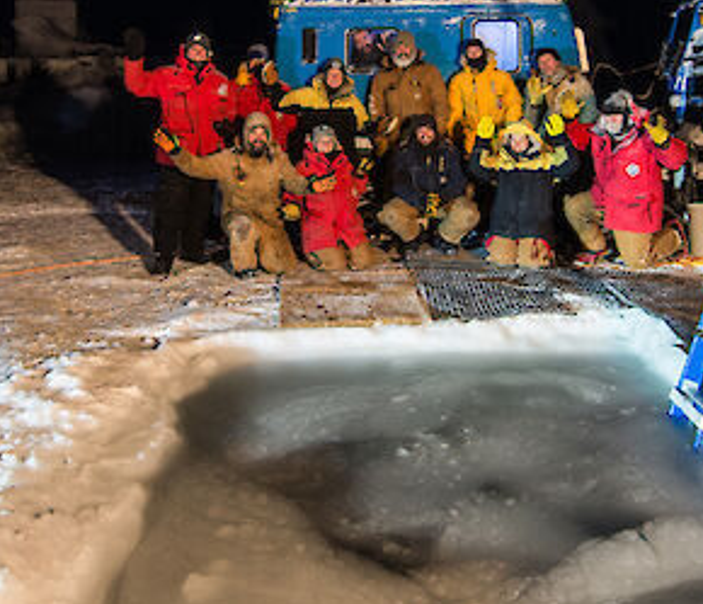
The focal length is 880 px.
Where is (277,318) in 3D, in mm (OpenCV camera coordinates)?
(-478, 98, 5699)

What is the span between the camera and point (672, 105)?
8.45m

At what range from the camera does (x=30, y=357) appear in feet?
16.3

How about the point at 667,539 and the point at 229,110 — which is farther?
the point at 229,110

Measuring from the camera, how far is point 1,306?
605cm

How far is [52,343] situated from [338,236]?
107 inches

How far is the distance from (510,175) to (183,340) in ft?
10.7

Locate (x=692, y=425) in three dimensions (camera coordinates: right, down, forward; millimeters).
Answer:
(1587, 564, 4217)

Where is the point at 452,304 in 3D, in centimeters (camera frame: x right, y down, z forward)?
(67, 0, 590)

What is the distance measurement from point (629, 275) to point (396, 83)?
9.26 ft

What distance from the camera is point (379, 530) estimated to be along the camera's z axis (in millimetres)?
3466

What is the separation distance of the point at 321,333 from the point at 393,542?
2185mm

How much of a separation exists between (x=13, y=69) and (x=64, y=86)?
2.10 meters

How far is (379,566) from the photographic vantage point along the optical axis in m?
3.24

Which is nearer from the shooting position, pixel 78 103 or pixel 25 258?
pixel 25 258

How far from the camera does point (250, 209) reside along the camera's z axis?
699 cm

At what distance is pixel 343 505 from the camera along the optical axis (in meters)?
3.65

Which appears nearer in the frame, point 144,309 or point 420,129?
point 144,309

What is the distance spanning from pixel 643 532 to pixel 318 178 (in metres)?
4.31

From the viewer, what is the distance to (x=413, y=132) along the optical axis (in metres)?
7.48

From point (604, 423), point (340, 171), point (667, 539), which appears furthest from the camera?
point (340, 171)

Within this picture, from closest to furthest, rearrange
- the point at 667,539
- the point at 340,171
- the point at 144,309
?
1. the point at 667,539
2. the point at 144,309
3. the point at 340,171

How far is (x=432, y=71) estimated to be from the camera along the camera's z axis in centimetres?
810
